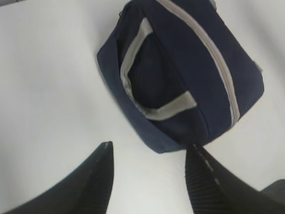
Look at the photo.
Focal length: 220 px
### Estimate the camera's range to point [128, 97].
From where the picture was taken, point [128, 97] is about 385 millimetres away.

### The lunch bag @ [178, 75] and point [121, 141]: which is further from the camera?
In this photo, of the lunch bag @ [178, 75] and point [121, 141], the more distant one is point [121, 141].

### I want to know how far point [18, 104] is from the camera.
Point [18, 104] has a depth from the camera of 431 millimetres.

